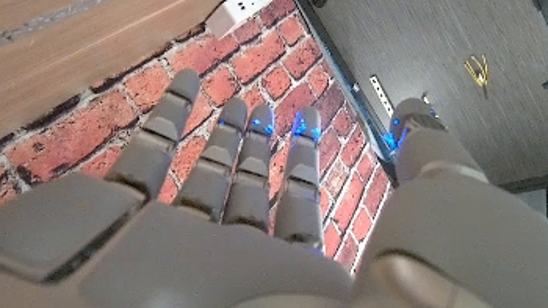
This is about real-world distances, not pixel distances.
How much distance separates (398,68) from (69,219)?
2.102 meters

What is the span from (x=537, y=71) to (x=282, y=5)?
4.788 ft

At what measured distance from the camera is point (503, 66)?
170.8 cm

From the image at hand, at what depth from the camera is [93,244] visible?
64 millimetres

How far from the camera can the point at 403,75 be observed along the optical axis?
1977 mm

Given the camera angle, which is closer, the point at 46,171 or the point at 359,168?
the point at 46,171

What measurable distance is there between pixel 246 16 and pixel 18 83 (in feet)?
1.480

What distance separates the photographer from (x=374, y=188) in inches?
38.88

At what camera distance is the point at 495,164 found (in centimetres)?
197.1

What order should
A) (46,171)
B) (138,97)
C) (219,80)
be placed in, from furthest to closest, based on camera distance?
(219,80), (138,97), (46,171)

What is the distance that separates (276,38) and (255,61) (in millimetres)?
105

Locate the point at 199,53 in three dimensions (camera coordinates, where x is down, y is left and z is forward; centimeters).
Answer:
(-18.5, 14.8, 69.0)

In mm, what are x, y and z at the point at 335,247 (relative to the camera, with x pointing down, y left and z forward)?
(201, -144, 813)

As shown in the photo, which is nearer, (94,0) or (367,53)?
(94,0)

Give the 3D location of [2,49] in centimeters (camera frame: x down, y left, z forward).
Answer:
(-7.2, 20.0, 25.8)

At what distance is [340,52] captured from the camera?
2.107 meters

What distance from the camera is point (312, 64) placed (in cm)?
92.2

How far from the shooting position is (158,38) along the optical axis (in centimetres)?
56.9

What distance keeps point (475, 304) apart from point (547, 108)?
214.1 centimetres

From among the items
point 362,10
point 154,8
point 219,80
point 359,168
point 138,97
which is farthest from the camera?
point 362,10

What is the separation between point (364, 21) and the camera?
1932 millimetres

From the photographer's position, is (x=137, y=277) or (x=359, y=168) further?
(x=359, y=168)

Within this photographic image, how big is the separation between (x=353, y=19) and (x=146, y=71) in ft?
5.310
